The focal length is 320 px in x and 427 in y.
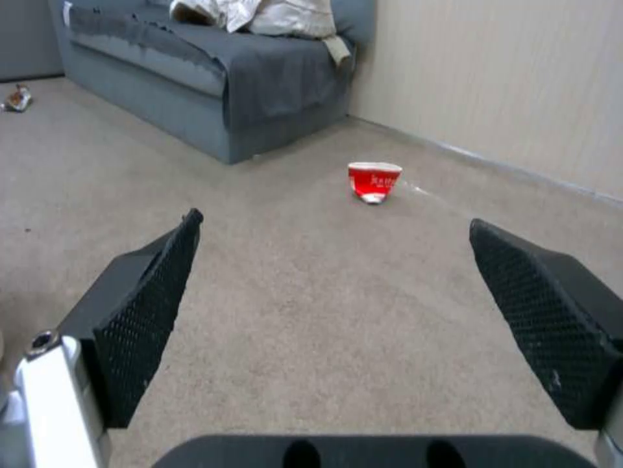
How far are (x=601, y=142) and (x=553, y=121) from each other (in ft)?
0.493

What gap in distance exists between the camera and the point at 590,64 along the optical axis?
103.3 cm

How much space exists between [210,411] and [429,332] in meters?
0.370

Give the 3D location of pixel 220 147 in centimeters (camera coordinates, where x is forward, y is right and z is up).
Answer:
(104.3, -31.2, 21.5)

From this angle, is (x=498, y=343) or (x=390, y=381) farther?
(x=498, y=343)

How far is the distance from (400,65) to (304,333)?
3.742 ft

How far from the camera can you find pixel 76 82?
164.4 cm

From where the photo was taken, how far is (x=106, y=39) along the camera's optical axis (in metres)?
1.260

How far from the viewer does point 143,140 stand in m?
1.164

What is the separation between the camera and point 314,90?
1203 mm

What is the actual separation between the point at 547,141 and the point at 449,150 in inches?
13.25

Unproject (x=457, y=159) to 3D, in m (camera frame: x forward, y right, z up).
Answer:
(1.259, 0.565, 0.223)

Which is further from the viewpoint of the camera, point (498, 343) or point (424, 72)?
point (424, 72)

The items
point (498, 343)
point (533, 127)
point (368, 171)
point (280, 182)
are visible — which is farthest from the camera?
point (533, 127)

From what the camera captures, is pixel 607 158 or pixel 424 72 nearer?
pixel 607 158

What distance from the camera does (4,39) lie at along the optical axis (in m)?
1.499

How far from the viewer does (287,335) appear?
53.7 cm

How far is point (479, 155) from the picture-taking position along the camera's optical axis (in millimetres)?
1294

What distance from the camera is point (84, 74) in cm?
153.3

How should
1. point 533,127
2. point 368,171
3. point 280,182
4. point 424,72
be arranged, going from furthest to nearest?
1. point 424,72
2. point 533,127
3. point 280,182
4. point 368,171

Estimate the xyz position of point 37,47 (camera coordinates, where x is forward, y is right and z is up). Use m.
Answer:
(1.590, -1.414, 0.711)

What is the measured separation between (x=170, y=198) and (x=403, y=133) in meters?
1.024

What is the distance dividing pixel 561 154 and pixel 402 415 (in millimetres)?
1119
